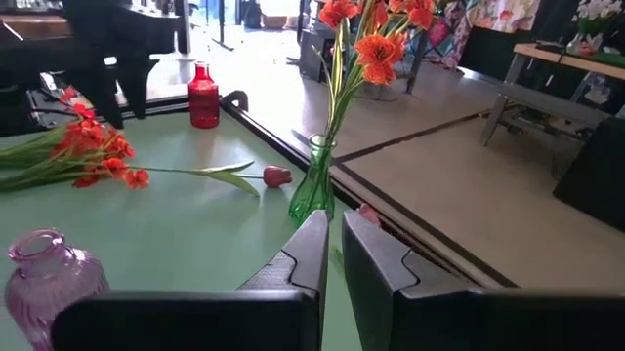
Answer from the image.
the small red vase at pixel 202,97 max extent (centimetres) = 13.2
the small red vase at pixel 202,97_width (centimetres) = 5.7
